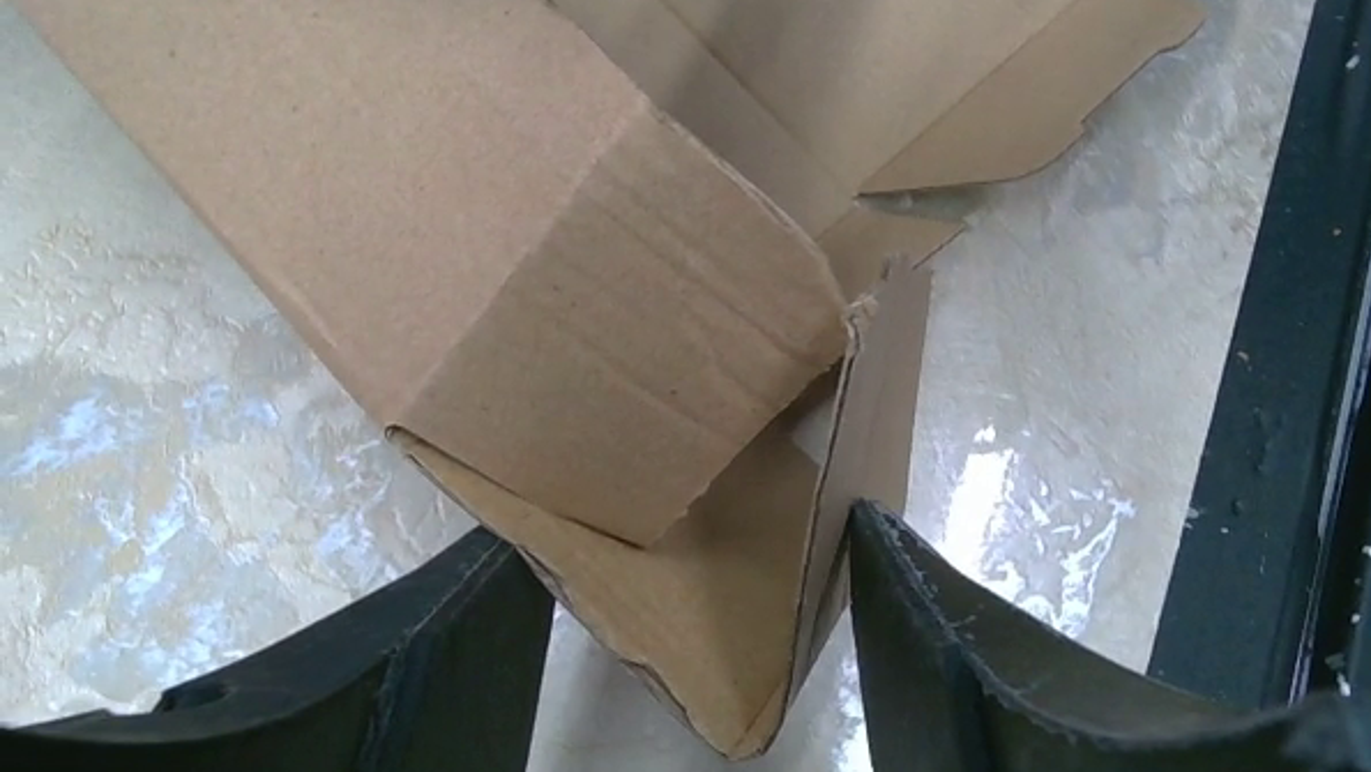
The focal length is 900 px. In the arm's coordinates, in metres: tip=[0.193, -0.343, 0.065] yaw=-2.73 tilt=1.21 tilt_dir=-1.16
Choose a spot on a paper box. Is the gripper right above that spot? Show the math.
Paper box: pixel (577, 247)
Going straight down, the gripper lands at: (702, 517)
Gap right in the picture ~ -0.015 m
Gap up in the picture ~ 0.024 m
Picture right, in the arm's axes = (cos(yaw), sin(yaw)) = (cos(-2.73), sin(-2.73)) = (-0.916, -0.400)
Picture up, in the arm's axes = (-sin(yaw), cos(yaw)) = (0.400, -0.916)
Move = gap right * picture right + gap up * picture up = -0.015 * (-0.916, -0.400) + 0.024 * (0.400, -0.916) = (0.023, -0.016) m
Goal = tip + move = (0.193, -0.343) + (0.023, -0.016) = (0.216, -0.359) m
Length of the move = sqrt(0.023**2 + (-0.016)**2) = 0.028 m
Lined up (within 0.02 m)? 0.028 >= 0.02, so no
